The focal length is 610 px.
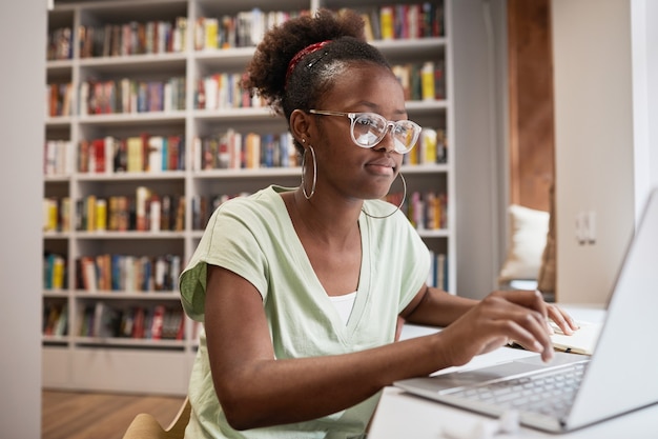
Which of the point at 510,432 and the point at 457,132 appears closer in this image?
the point at 510,432

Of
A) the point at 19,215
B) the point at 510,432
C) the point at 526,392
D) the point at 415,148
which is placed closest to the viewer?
the point at 510,432

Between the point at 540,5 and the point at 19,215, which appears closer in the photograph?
the point at 19,215

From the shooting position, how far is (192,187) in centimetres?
399

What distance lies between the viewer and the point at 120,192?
172 inches

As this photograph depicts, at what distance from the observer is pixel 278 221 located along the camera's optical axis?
1.09 m

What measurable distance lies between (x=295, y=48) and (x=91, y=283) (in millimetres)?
3273

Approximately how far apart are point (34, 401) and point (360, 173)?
162 cm

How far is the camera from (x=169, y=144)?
4059 mm

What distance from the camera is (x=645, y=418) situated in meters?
0.65

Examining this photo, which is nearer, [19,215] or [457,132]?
[19,215]

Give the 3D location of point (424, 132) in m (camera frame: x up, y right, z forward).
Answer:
(0.54, 0.59, 3.76)

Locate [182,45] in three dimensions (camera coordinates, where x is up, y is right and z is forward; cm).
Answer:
(115, -97, 405)

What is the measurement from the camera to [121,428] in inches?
123

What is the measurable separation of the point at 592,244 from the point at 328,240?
1.54m

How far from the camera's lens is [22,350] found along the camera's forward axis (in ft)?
6.68

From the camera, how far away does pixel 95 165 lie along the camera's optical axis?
4137 mm

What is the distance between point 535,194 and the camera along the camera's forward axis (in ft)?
12.5

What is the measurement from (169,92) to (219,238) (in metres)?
3.35

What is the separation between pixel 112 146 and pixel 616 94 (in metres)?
3.19

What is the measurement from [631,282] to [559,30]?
2.34 m

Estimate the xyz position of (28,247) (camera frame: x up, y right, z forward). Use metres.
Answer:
(-0.10, -1.02, 2.07)

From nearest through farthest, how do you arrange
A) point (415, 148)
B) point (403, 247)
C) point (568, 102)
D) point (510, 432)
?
point (510, 432)
point (403, 247)
point (568, 102)
point (415, 148)
